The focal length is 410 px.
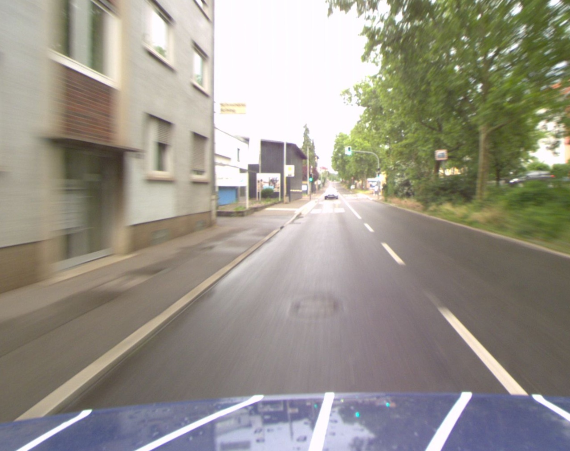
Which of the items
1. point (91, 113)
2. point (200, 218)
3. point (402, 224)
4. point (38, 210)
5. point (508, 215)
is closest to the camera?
point (38, 210)

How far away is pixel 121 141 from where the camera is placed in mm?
8824

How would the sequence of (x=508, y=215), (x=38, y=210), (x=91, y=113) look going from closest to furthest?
1. (x=38, y=210)
2. (x=91, y=113)
3. (x=508, y=215)

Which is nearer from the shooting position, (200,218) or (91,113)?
(91,113)

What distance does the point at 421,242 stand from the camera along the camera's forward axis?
11151 millimetres

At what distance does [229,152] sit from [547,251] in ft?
74.6

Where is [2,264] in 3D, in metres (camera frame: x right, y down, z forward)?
(-3.78, 0.49, 6.07)

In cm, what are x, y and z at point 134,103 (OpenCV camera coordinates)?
(-332, -276, 938)

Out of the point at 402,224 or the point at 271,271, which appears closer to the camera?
the point at 271,271

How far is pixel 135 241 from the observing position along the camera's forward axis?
32.1 feet

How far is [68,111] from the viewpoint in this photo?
745cm

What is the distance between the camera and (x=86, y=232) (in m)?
8.98

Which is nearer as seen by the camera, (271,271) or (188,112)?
(271,271)

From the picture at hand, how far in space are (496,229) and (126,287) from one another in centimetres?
1036

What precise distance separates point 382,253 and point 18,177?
710 cm

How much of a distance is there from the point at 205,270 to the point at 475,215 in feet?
34.3

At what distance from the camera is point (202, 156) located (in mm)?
14358

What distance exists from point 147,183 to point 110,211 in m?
1.03

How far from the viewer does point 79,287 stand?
707 centimetres

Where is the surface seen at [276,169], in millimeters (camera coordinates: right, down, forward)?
(-583, -5370, 38657)

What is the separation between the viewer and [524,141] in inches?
715

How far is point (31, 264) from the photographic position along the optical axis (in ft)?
21.7

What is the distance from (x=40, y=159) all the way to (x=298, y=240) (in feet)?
25.0
